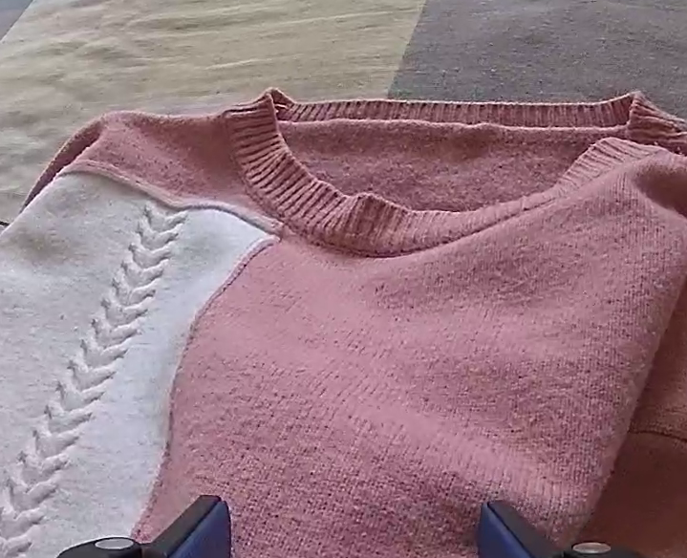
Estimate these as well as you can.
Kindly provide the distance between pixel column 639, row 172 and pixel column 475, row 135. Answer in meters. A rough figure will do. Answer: That's roughly 0.08 m.
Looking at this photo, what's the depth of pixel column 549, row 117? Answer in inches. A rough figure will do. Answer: Pixel column 549, row 117 sits about 12 in away.
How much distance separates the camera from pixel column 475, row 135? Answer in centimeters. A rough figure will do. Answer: Close to 30 cm.
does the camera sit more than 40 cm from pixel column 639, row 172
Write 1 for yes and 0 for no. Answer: 0
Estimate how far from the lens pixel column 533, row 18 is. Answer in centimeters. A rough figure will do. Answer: Somewhere near 35 cm.
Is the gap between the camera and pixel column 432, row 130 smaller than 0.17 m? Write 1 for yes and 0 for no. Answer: 0
